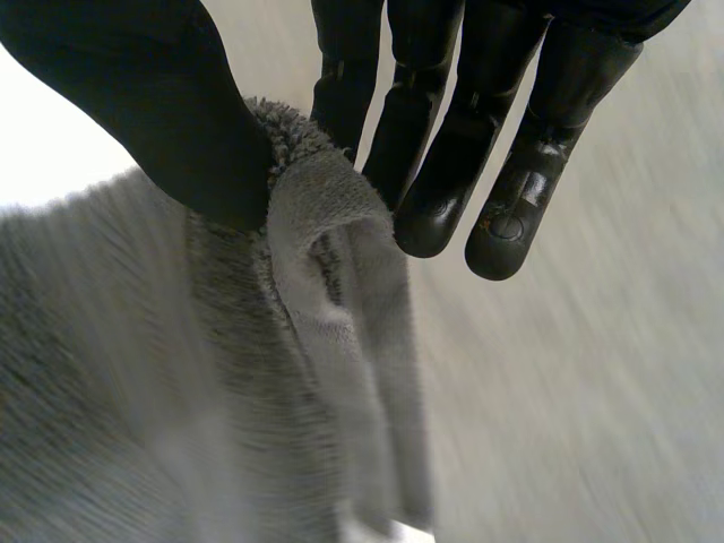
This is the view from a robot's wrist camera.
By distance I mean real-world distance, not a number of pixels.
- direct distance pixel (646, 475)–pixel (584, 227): 318 mm
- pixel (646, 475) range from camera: 548 mm
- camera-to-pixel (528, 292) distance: 566 mm
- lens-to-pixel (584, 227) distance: 542 mm
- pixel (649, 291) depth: 529 mm
